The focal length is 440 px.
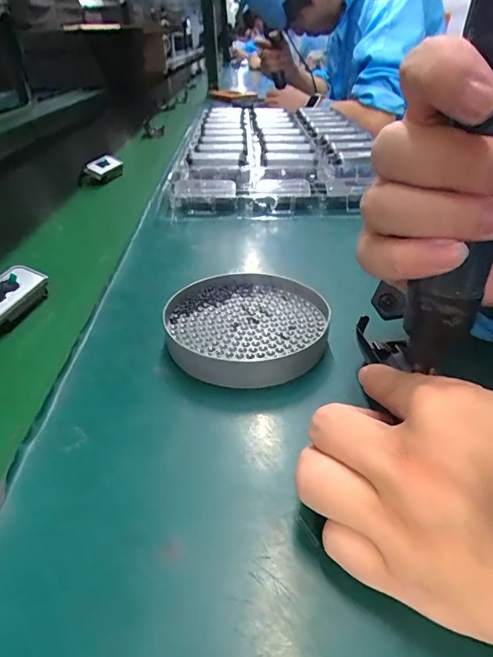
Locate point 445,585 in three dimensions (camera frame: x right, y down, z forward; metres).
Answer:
(0.067, 0.086, 0.146)

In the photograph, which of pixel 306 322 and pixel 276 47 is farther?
pixel 276 47

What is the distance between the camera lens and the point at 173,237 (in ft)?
1.593

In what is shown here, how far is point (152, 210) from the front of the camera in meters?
0.535

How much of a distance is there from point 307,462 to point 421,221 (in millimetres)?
109

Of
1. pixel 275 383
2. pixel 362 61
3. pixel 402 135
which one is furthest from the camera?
pixel 362 61

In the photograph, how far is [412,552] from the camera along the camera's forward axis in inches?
5.98

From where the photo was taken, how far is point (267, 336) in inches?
11.64

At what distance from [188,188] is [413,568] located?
0.481 metres

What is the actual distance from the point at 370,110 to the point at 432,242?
843 mm

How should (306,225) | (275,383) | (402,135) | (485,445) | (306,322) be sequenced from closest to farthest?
(485,445)
(402,135)
(275,383)
(306,322)
(306,225)

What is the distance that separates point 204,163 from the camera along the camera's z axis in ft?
1.780

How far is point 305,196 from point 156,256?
205 millimetres

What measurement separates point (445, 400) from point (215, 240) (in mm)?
379

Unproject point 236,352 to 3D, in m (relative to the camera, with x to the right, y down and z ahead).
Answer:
(-0.006, 0.015, 0.283)

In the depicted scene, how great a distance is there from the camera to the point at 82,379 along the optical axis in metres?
0.272

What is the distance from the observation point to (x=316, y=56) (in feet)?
5.883

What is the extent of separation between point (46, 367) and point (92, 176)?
0.340m

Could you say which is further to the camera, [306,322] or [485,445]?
[306,322]

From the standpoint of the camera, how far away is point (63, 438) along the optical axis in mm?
235

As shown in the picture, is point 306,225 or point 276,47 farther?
point 276,47

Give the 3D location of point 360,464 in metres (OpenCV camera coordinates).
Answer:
(0.044, 0.053, 0.170)

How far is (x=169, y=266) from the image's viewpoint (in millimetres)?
424
